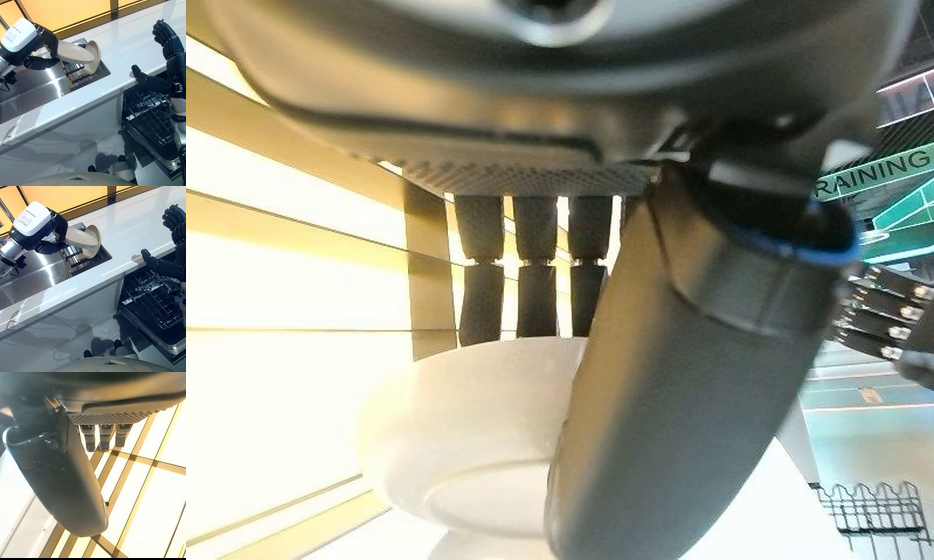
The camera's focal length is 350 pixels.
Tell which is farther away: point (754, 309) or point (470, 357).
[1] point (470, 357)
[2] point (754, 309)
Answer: [1] point (470, 357)
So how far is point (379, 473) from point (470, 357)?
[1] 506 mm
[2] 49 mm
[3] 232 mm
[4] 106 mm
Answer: [2] 49 mm
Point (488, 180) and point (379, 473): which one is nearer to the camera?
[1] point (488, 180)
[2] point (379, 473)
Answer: [1] point (488, 180)
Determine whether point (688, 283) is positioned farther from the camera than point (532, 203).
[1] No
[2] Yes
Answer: [1] No
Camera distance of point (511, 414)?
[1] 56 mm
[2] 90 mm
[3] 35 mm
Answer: [2] 90 mm
